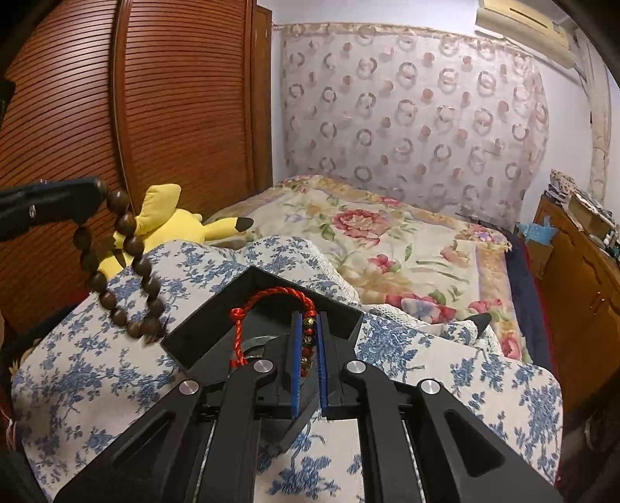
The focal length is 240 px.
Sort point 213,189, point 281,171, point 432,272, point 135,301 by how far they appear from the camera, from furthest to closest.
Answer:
point 281,171
point 213,189
point 432,272
point 135,301

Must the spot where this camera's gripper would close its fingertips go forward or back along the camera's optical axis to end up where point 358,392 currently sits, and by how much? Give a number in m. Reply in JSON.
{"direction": "back", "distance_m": 0.059}

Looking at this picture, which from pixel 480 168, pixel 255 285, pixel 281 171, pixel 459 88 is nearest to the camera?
pixel 255 285

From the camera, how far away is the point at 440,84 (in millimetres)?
1207

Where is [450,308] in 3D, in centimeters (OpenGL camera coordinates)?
(39.9, -13.5, -58.1)

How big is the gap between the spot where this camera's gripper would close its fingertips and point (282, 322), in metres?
0.13

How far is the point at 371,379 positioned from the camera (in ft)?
0.23

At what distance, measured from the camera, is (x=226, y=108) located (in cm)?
92.6

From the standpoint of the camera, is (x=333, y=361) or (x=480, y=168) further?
(x=480, y=168)

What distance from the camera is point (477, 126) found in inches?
48.86

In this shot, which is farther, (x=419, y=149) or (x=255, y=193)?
(x=419, y=149)

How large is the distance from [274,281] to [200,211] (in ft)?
3.12

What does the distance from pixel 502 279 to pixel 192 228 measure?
3.685ft

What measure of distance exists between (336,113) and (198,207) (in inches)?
56.29

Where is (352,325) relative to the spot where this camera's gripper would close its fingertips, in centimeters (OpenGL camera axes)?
(3.7, -2.0, -7.2)

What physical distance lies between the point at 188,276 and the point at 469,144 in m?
1.96

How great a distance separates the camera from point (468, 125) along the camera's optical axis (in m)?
1.28

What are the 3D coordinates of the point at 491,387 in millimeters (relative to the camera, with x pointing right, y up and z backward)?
(193, -134, -170)

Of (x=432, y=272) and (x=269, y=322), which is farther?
(x=432, y=272)

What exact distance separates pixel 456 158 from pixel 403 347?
6.062 feet

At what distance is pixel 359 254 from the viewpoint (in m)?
0.84

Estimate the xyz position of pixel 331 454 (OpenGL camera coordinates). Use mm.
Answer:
(18, -155, -145)

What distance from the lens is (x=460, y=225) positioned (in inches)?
41.43

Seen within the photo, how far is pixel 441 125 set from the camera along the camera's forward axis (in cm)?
139.0

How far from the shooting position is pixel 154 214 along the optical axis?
54.6 cm

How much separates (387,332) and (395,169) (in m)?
1.84

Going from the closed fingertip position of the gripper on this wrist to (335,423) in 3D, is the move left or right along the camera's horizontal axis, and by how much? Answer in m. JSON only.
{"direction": "right", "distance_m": 0.022}
